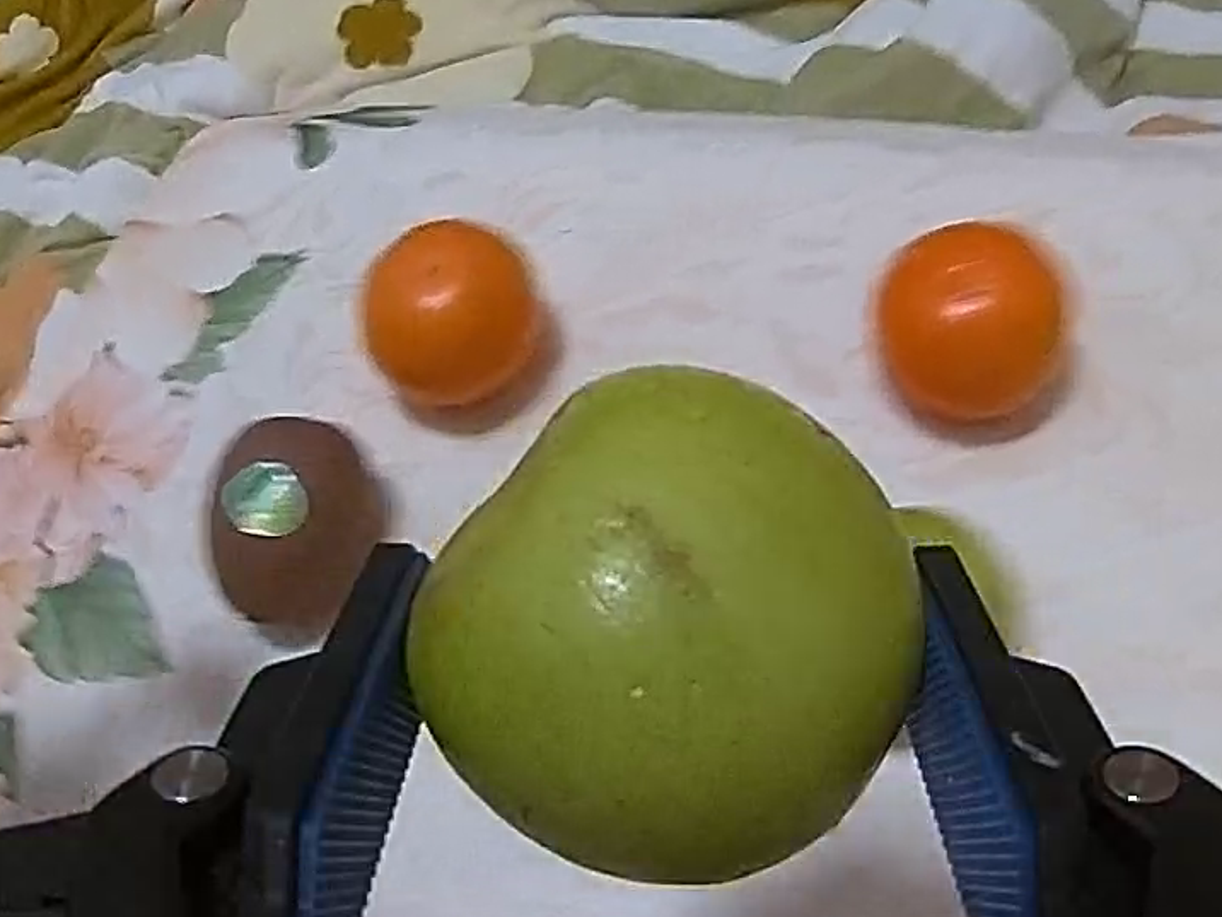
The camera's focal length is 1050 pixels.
1. Give me the width of the orange at (971, 318), please. (Unit: mm)
54 mm
2. dist the green apple at (668, 641) to the orange at (971, 318)? (Unit: mm)
207 mm
